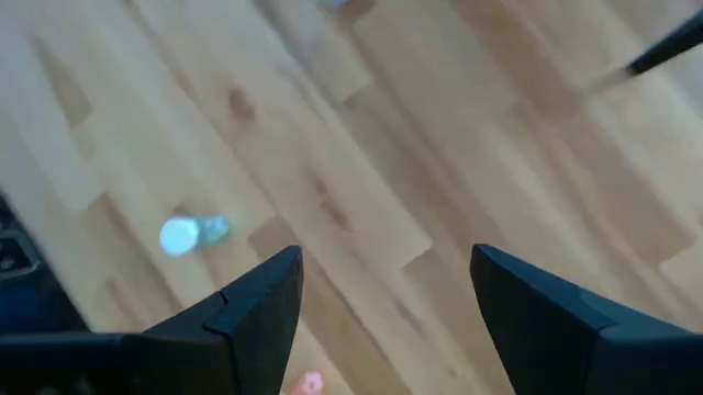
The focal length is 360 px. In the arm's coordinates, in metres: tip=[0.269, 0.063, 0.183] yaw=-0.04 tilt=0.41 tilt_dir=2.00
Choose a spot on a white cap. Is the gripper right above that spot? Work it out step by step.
White cap: pixel (179, 237)
Going straight down, the gripper lands at: (416, 220)
Error right in the picture ~ -0.174 m
Error up in the picture ~ -0.011 m
Picture right, in the arm's axes = (cos(yaw), sin(yaw)) = (cos(-0.04), sin(-0.04)) = (0.999, -0.040)
Picture up, in the arm's axes = (-sin(yaw), cos(yaw)) = (0.040, 0.999)
Move = error right * picture right + error up * picture up = -0.174 * (0.999, -0.040) + (-0.011) * (0.040, 0.999) = (-0.174, -0.004) m
Target = tip + move = (0.269, 0.063) + (-0.174, -0.004) = (0.095, 0.059) m
Distance to move = sqrt((-0.174)**2 + (-0.004)**2) = 0.174 m
Lined up (within 0.02 m)? 0.174 >= 0.02, so no
